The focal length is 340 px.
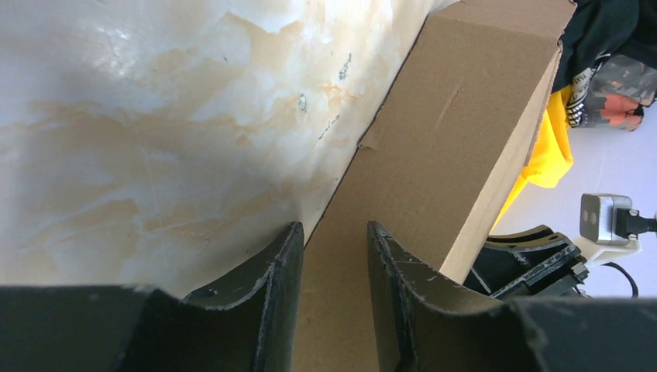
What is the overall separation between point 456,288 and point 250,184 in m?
0.07

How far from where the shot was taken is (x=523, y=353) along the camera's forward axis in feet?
0.11

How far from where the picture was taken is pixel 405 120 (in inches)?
6.06

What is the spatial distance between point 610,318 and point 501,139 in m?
0.12

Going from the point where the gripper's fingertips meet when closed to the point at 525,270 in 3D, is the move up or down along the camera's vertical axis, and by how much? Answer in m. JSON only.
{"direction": "down", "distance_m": 0.052}

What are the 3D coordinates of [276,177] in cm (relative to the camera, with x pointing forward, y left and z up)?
(12.6, 2.1, 0.3)

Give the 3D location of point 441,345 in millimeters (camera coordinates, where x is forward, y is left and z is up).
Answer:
(52, -17, -25)

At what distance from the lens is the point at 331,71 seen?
126 millimetres

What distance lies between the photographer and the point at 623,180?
0.61 metres

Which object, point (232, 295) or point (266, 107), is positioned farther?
point (266, 107)

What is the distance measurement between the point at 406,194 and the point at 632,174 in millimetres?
692

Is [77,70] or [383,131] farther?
[383,131]

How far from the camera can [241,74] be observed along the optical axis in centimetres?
9.5

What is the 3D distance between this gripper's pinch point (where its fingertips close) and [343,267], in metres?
0.02

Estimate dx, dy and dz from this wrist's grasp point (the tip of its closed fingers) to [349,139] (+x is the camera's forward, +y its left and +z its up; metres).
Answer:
(0.008, -0.007, 0.041)

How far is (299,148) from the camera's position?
129 mm

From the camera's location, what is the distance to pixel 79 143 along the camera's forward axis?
7.0 centimetres

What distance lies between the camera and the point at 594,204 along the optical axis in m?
0.29

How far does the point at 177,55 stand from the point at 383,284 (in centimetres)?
8.1

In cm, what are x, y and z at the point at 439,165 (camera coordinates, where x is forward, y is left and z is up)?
(14.4, -4.5, 0.9)

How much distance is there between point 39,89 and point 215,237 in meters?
0.06

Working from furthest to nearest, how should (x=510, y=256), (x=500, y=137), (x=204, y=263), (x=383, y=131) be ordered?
(x=510, y=256)
(x=383, y=131)
(x=500, y=137)
(x=204, y=263)

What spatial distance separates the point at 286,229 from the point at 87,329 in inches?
3.97

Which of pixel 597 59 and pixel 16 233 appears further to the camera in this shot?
pixel 597 59

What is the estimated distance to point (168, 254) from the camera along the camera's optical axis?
0.329 feet

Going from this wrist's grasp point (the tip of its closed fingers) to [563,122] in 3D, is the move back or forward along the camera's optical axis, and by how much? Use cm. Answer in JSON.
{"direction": "forward", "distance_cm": 39.2}

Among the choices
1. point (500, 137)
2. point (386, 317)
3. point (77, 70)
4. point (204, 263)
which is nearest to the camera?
point (77, 70)
